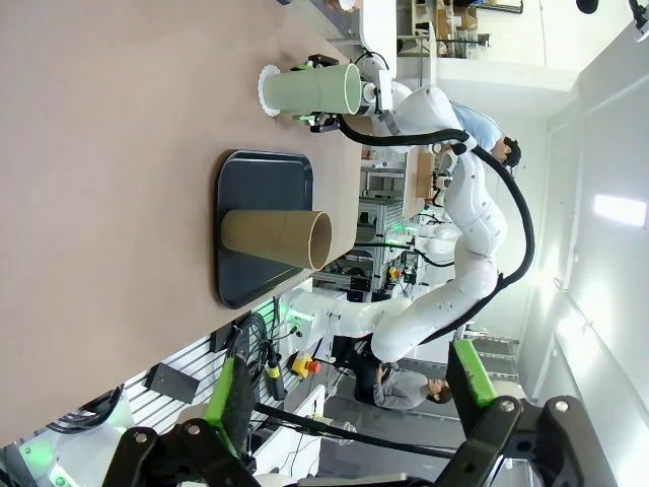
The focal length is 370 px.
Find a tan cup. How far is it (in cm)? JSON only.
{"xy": [289, 237], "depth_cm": 50.1}
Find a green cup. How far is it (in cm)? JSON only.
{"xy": [330, 88], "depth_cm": 55.1}
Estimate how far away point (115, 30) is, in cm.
30.9
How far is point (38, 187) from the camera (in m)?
0.270
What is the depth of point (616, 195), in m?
2.667
